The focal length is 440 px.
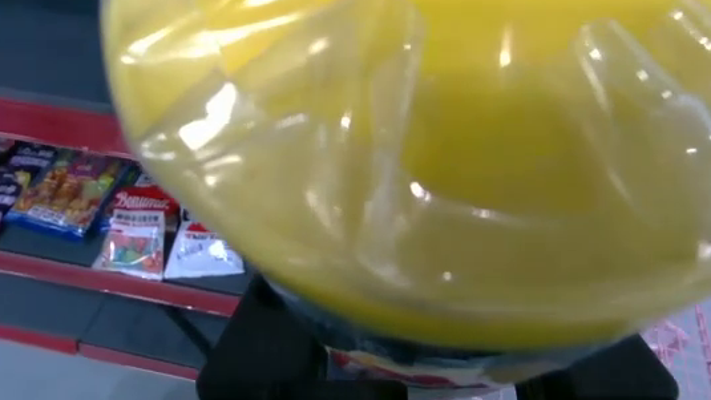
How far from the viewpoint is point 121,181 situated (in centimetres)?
84.6

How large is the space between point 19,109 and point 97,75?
2.94 inches

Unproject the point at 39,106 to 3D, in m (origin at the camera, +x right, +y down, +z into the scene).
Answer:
(-0.296, -0.087, 0.419)

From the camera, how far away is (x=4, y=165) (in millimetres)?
899

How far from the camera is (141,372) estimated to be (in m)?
1.14

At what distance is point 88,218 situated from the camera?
2.632ft

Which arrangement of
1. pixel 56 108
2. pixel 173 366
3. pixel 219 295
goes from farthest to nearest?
pixel 173 366, pixel 219 295, pixel 56 108

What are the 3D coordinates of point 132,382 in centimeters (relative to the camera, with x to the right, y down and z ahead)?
(-56.0, 45.7, 112.6)

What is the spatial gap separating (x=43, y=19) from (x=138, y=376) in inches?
36.28

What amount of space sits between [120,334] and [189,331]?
174 mm

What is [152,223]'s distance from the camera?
2.562 ft

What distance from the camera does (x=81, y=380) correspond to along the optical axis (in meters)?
1.13

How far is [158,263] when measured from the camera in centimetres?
76.8

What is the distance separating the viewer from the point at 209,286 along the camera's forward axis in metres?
0.76

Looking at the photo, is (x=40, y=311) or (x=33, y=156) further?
(x=40, y=311)

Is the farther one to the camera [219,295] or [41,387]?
[41,387]

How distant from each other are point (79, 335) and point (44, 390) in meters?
0.16

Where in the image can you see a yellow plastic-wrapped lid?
(456, 126)
